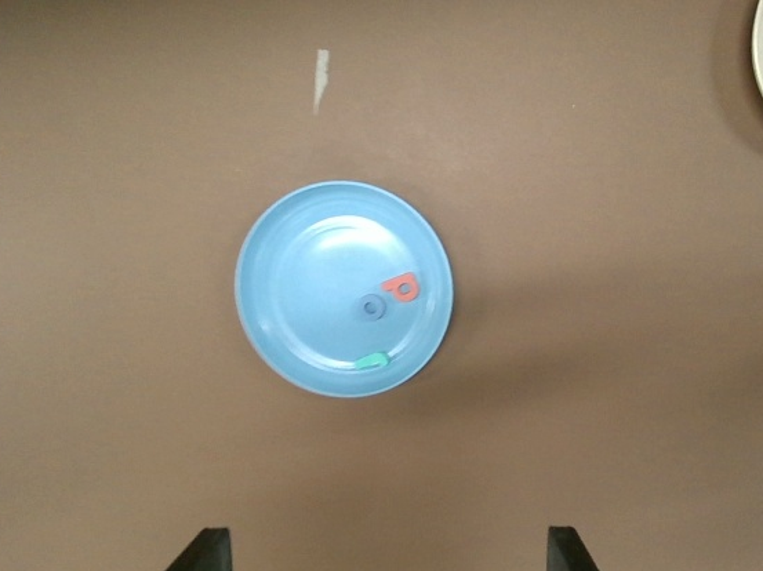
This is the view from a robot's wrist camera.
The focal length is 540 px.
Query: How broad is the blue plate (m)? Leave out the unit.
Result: 0.197
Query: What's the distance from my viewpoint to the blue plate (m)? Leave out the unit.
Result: 0.502
